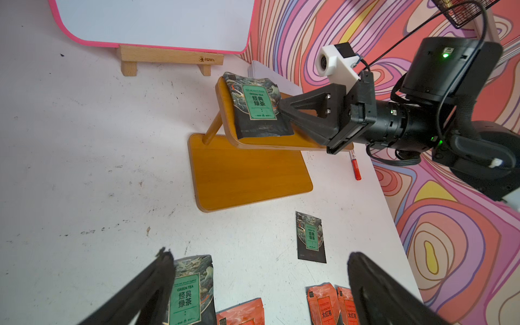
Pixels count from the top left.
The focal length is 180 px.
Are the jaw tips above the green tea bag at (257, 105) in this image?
No
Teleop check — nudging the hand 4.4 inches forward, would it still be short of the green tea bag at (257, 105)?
Yes
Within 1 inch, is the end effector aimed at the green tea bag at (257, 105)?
No
